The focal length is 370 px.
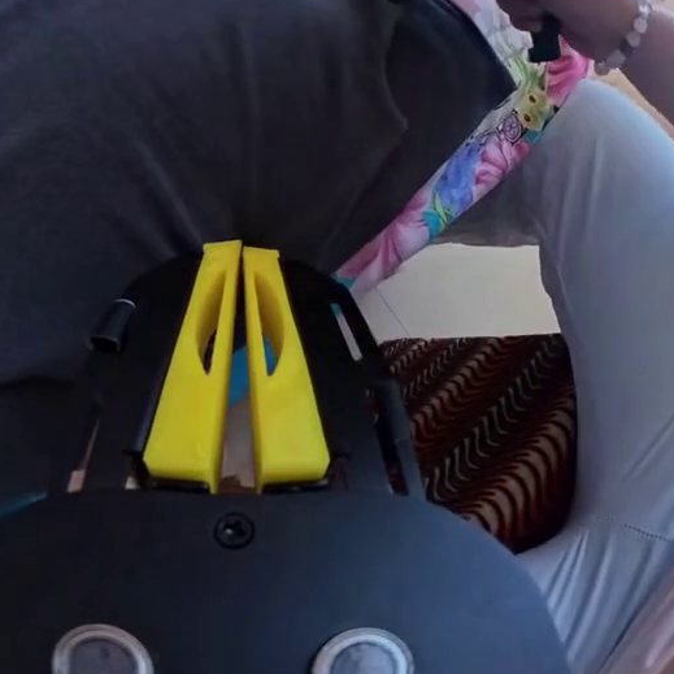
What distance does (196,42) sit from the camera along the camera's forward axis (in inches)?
5.30

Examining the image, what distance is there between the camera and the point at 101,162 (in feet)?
0.404

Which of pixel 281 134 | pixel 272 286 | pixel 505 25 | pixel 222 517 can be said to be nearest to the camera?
pixel 222 517

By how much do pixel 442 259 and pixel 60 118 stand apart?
35.25 inches

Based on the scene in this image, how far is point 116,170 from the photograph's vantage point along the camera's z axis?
127mm

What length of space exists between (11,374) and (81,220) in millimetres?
77

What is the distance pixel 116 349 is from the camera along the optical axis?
0.247 ft

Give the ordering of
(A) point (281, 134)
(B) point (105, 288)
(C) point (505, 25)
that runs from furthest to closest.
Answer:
1. (C) point (505, 25)
2. (A) point (281, 134)
3. (B) point (105, 288)

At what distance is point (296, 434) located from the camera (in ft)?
0.240

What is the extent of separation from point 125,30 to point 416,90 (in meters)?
0.179

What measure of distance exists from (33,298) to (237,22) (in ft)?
0.586

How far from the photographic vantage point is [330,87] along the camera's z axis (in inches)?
6.50

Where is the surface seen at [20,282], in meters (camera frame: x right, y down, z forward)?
(-0.131, -0.016, 0.114)

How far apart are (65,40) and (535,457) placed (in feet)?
1.457

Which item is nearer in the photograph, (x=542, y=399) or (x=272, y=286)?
(x=272, y=286)

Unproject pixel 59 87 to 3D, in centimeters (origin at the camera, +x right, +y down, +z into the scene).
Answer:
(-13.0, -11.4, 11.0)

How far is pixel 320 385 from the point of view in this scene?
0.082m

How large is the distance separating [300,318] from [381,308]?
2.415ft

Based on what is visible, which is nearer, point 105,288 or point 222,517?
point 222,517

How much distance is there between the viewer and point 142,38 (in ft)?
0.406

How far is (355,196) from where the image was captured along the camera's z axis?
0.190 metres

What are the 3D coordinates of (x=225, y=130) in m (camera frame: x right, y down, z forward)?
(-0.050, -0.096, 0.146)
